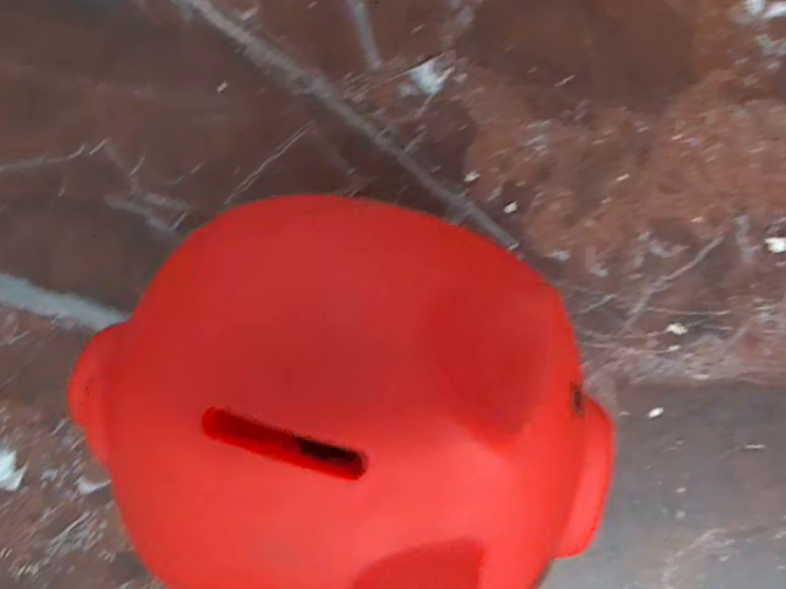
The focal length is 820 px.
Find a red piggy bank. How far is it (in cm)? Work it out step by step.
Location: (353, 438)
Edges: (153, 278), (543, 575)
Apparent span = sqrt((543 - 153)**2 + (575 - 278)**2) = 490 px
Real span ~ 10.1 cm
Distance = focal length * real span / apparent span = 820 * 10.1 / 490 = 16.9 cm
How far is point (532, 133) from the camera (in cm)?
26.2
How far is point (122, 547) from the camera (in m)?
0.254
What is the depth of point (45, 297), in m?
0.255
